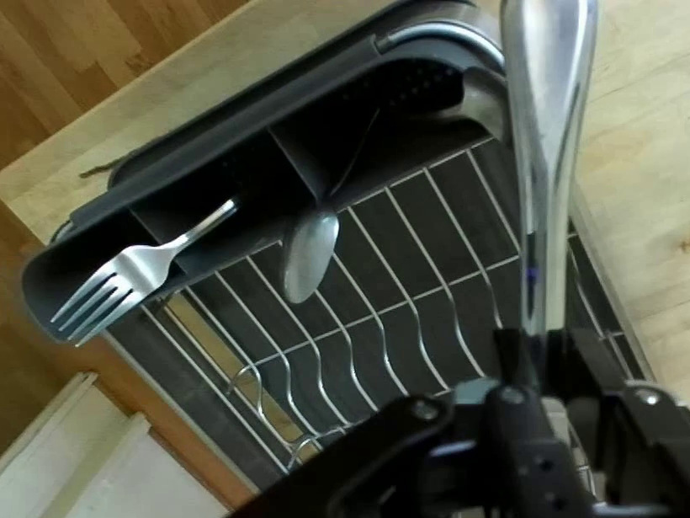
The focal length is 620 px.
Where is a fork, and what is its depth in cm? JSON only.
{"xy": [130, 274], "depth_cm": 33.6}
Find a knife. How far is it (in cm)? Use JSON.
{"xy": [549, 92], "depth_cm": 14.8}
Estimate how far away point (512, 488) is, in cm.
9.2
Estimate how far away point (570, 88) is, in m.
0.148
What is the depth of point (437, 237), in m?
0.430
